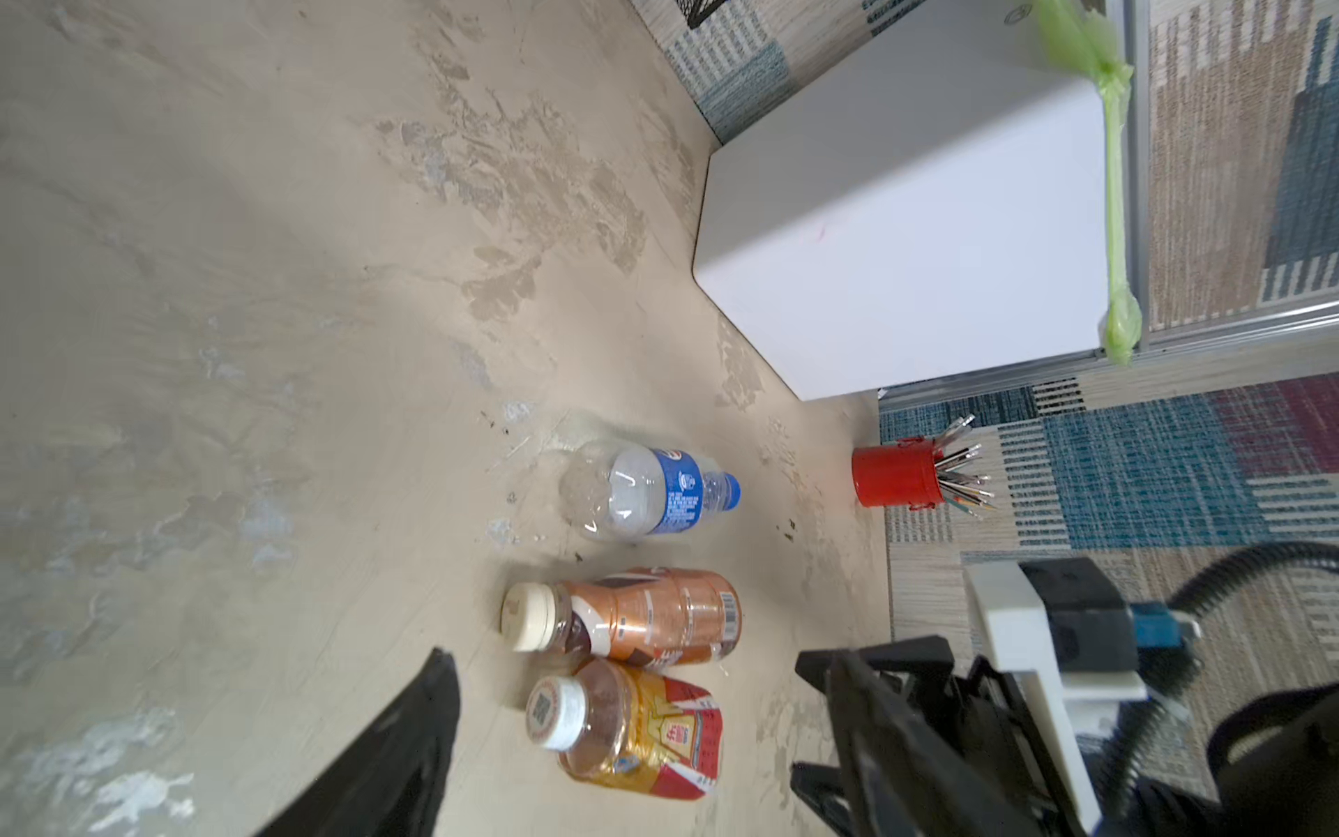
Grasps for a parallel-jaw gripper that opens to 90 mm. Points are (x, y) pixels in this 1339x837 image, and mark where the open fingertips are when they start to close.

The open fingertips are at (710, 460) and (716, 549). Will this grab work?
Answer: No

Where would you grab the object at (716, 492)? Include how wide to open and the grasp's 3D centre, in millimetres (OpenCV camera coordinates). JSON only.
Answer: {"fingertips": [[665, 550], [666, 442]], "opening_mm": 74, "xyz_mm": [17, 63, 349]}

